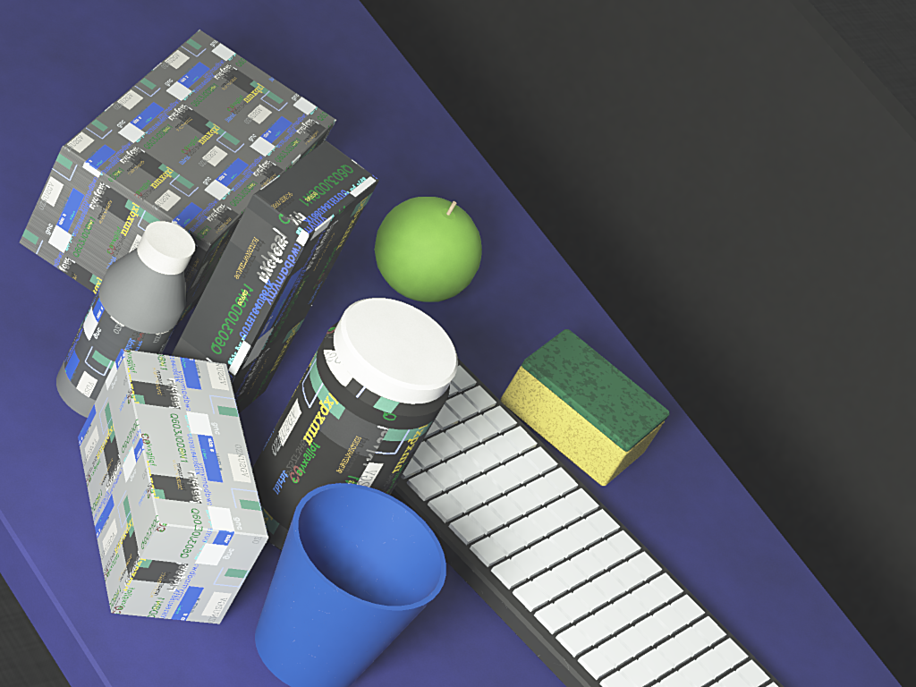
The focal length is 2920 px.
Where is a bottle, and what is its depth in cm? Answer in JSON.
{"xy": [128, 312], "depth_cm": 165.6}
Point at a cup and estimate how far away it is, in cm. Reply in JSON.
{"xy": [361, 564], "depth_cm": 164.8}
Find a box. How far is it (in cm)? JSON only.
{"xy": [172, 164], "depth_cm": 177.5}
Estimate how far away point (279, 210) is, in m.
1.621
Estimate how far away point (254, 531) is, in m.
1.585
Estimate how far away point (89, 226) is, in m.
1.764
